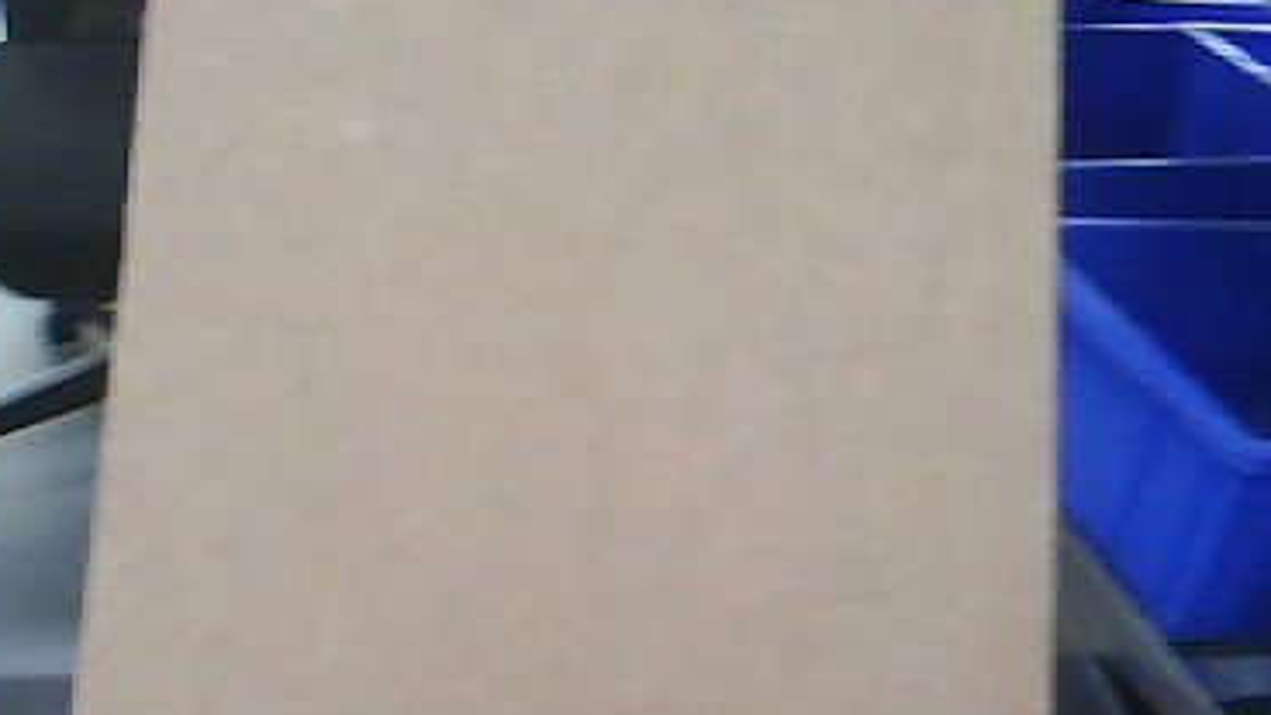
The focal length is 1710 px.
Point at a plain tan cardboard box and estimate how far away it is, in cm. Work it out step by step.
Position in the image: (575, 233)
Edges: (120, 366), (1052, 372)
Span in pixels = √((1052 - 120)² + (372 - 366)²) = 932 px
True span ≈ 4.5 cm
Distance from the camera = focal length × true span / span in pixels = 1710 × 4.5 / 932 = 8.3 cm
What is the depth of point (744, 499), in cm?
8.0
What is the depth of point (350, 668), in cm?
7.9
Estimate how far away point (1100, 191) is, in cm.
139.4
